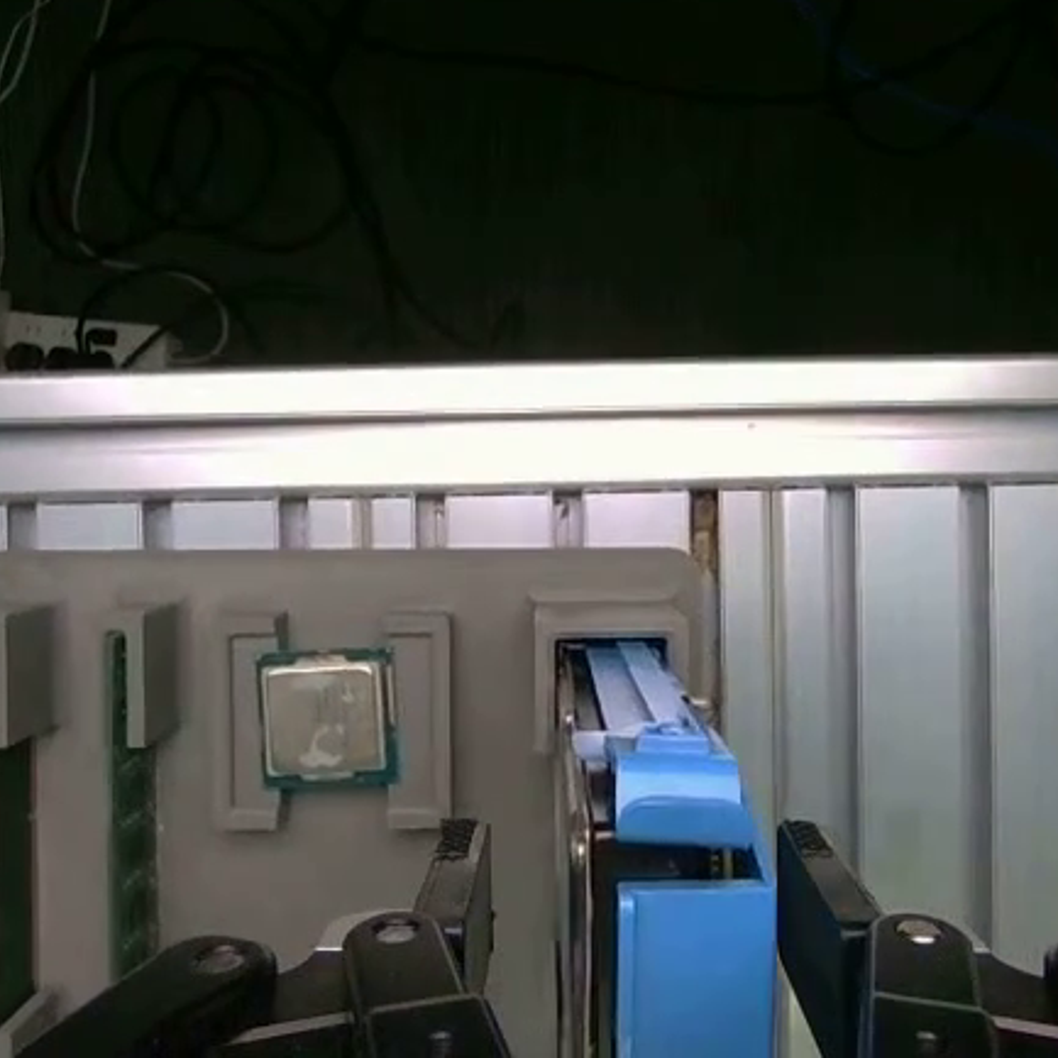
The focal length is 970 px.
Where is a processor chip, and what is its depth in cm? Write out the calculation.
Pixel: (326, 724)
Edges: (261, 722), (395, 715)
Span in the image = √((395 − 261)² + (722 − 715)²) = 134 px
Physical span ≈ 3.6 cm
Distance = focal length × physical span ÷ span in the image = 970 × 3.6 ÷ 134 = 26.1 cm
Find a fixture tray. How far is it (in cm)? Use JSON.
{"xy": [463, 621], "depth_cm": 27.4}
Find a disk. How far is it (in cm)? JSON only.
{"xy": [678, 802], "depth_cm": 13.2}
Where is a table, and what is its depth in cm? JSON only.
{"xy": [1022, 695], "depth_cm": 28.6}
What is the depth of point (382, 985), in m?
0.095
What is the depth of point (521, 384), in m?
0.282
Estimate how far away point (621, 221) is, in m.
1.109
